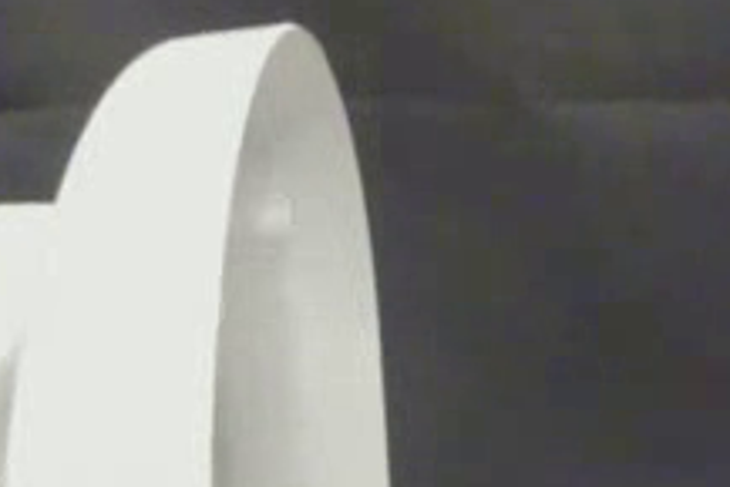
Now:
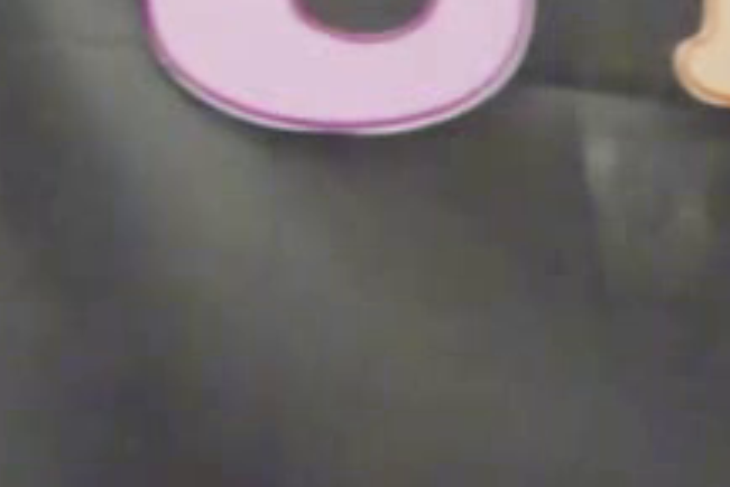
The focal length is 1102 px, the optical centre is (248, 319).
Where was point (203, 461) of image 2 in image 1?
[372, 22]
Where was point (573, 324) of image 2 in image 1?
out of view
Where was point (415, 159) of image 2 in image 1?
out of view
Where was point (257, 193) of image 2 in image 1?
out of view
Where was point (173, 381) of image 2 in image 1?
out of view
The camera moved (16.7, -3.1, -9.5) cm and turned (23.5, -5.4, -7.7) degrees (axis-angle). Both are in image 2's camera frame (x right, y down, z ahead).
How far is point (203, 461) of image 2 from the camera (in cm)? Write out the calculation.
Same point in image 1: (372, 22)
Lens distortion: too large to triangulate
Depth by eye ~ 71.6 cm
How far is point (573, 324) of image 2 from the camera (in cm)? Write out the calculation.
Same point in image 1: out of view, so can't triangulate
Depth by eye ~ 71.7 cm
